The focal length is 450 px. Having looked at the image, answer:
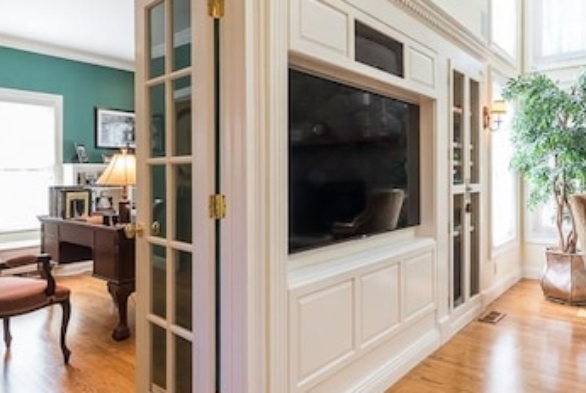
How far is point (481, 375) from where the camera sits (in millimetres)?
2714

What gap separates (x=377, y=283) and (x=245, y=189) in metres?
1.15

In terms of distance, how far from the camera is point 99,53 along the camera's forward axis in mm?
5908

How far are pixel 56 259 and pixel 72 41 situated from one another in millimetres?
2737

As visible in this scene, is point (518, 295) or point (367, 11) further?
point (518, 295)

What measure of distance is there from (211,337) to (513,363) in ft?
6.89

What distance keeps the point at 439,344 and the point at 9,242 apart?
4.82m

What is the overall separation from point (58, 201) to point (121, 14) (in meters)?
1.94

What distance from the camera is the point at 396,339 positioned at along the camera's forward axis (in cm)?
268

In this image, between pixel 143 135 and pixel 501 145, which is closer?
pixel 143 135

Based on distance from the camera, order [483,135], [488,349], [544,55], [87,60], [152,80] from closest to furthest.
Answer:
[152,80] < [488,349] < [483,135] < [544,55] < [87,60]

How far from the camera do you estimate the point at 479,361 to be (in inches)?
114

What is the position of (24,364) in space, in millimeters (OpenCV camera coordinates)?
(-1679, 1050, 3030)

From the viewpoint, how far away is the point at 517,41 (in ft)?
15.9

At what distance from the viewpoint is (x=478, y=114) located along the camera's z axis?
380 cm

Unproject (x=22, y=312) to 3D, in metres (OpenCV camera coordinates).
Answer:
(-1.61, 0.68, 2.88)

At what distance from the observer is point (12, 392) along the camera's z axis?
267 centimetres

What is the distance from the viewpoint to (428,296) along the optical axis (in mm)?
3016

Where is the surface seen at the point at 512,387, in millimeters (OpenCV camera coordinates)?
(1258, 1078, 2548)

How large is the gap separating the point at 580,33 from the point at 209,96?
4.70 m

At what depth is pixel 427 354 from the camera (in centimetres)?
297

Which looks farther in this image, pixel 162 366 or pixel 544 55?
pixel 544 55

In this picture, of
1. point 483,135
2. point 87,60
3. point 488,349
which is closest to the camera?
point 488,349
